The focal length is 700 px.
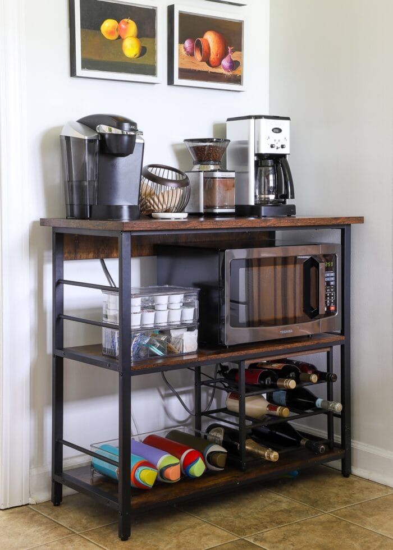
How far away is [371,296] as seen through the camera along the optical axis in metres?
2.59

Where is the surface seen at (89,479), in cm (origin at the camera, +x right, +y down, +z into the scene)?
(-35, 68, 232)

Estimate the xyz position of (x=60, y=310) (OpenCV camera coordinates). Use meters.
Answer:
(-0.46, 0.12, 2.36)

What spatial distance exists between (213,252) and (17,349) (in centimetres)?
74

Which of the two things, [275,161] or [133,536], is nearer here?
[133,536]

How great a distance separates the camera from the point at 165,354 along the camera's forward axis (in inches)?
87.6

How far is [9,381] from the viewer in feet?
7.71

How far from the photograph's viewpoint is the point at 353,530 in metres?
2.18

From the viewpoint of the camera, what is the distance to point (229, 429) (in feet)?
8.43

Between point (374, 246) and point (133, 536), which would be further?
point (374, 246)

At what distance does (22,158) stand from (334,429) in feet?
5.20

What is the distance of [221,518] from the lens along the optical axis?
89.9 inches

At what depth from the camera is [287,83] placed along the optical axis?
2.88 metres

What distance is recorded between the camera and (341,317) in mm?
2592

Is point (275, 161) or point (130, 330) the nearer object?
point (130, 330)

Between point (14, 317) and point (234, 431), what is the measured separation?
89cm

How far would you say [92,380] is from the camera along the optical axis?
256 centimetres

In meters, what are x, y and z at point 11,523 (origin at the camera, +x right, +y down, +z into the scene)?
(-0.60, 0.80, 2.25)

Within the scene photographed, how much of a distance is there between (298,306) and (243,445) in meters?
0.52

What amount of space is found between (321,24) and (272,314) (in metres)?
1.17

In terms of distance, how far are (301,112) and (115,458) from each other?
5.05 ft
